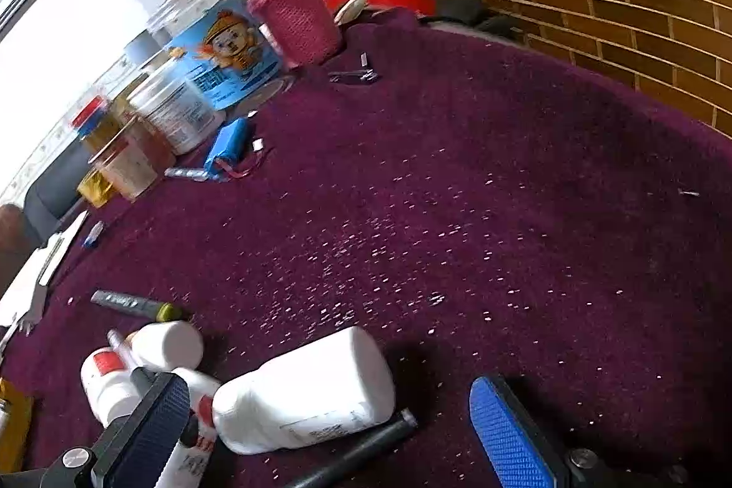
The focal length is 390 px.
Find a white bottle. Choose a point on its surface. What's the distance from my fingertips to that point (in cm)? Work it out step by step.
Where the fingertips would meet: pixel (328, 381), depth ≈ 12.9 cm
White bottle: pixel (328, 388), depth ≈ 11.6 cm
Ahead = object depth − fingertip depth = 11.6 − 12.9 = -1.3 cm
Right of the fingertips ≈ 0.0 cm
Down from the fingertips ≈ -0.1 cm
Straight-line distance = √(ahead² + right² + down²) = √((-1.3)² + 0.0² + (-0.1)²) = 1.3 cm
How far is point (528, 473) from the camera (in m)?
0.070
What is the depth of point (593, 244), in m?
0.125
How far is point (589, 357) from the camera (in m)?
0.105
